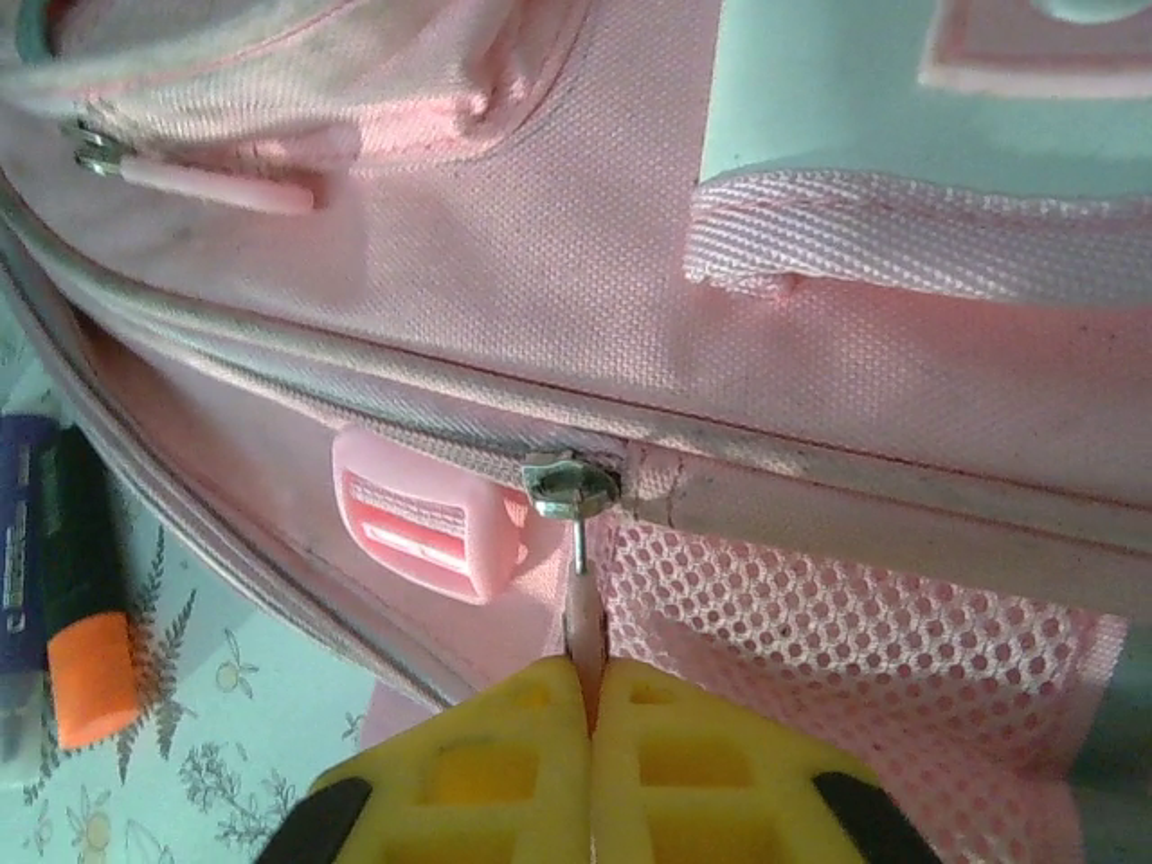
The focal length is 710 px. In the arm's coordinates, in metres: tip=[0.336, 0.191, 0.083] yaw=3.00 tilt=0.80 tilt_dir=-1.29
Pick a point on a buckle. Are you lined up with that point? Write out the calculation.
Buckle: at (411, 526)
Going straight down, the gripper lands at: (709, 669)
Offset right in the picture ~ -0.030 m
Offset up in the picture ~ 0.025 m
Picture right, in the arm's axes = (cos(yaw), sin(yaw)) = (cos(3.00), sin(3.00)) = (-0.990, 0.141)
Picture up, in the arm's axes = (-sin(yaw), cos(yaw)) = (-0.141, -0.990)
Move = offset right * picture right + offset up * picture up = -0.030 * (-0.990, 0.141) + 0.025 * (-0.141, -0.990) = (0.026, -0.029) m
Target = tip + move = (0.336, 0.191) + (0.026, -0.029) = (0.362, 0.162) m
Length of the move = sqrt(0.026**2 + (-0.029)**2) = 0.039 m
Lined up (within 0.02 m)? 0.039 >= 0.02, so no
